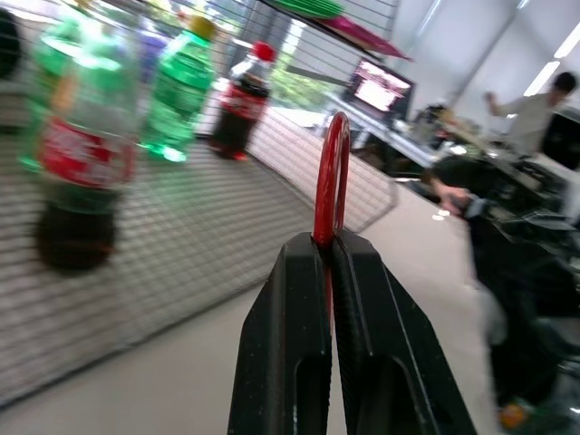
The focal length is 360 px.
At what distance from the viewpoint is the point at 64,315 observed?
204 mm

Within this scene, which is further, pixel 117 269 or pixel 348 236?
pixel 117 269

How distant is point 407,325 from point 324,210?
0.036 m

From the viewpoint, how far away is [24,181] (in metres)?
0.272

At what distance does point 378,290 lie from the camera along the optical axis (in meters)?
0.070

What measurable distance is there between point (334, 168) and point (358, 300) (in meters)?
0.037

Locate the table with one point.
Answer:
(412, 263)

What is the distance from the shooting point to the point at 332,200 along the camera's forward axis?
0.091 meters

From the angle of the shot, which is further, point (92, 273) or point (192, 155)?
point (192, 155)

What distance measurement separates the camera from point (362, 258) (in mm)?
78

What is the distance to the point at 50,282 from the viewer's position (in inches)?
8.60

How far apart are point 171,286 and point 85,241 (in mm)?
67

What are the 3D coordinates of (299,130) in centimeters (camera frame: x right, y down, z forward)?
(1.5, -17.4, 69.9)

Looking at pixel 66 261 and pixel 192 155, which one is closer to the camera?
pixel 66 261

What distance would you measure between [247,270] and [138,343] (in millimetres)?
114

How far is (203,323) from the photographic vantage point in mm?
242

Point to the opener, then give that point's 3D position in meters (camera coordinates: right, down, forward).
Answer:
(324, 195), at (0.008, -0.006, 0.090)

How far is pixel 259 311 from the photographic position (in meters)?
0.069

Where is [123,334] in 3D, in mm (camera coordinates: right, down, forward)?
(-100, 69, 211)
